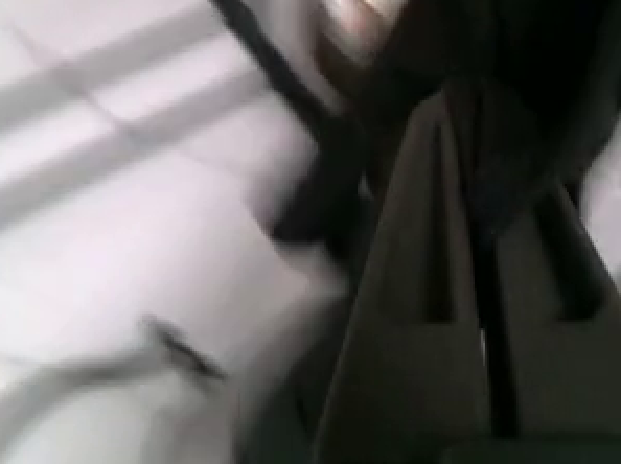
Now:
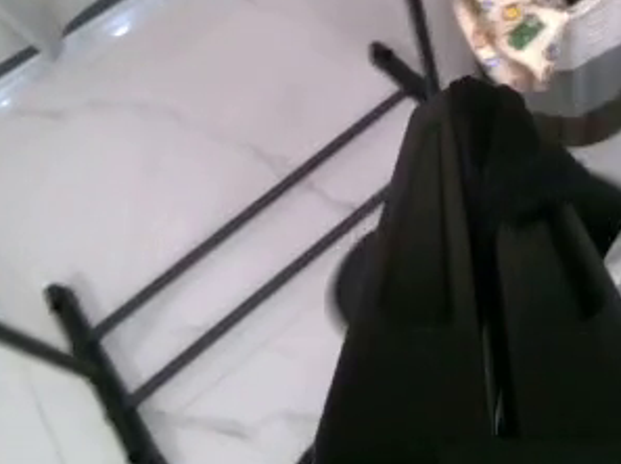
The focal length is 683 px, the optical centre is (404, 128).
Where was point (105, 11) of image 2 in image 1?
out of view
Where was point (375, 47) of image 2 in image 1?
out of view
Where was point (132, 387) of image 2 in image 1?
out of view
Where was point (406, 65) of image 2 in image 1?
out of view
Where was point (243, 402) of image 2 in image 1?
out of view
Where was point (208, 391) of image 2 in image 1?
out of view
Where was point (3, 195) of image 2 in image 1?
out of view
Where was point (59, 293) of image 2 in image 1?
out of view
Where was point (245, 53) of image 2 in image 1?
out of view
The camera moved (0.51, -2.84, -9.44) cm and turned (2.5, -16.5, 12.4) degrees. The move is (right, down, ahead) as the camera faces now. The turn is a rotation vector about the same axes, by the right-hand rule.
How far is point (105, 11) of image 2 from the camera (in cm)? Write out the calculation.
In image 1: out of view, so can't triangulate
Depth ≈ 153.6 cm
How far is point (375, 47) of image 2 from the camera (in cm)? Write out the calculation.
In image 1: out of view, so can't triangulate
Depth ≈ 131.5 cm
